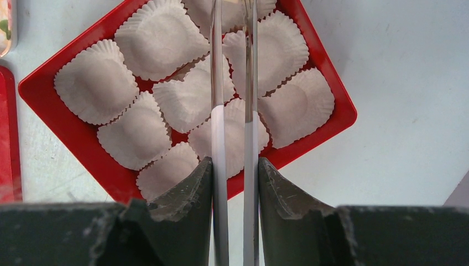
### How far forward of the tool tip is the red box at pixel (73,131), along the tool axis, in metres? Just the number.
0.072

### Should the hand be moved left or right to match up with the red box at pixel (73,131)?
left

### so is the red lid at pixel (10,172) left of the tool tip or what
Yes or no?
yes

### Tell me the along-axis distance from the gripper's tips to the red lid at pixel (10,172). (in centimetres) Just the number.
6.7

